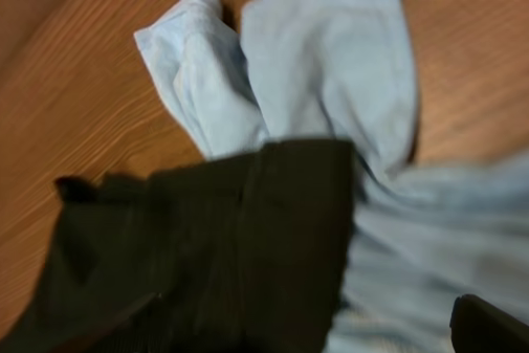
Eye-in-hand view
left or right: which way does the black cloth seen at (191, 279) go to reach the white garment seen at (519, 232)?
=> Right.
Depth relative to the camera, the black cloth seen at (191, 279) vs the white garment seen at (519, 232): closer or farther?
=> Farther.
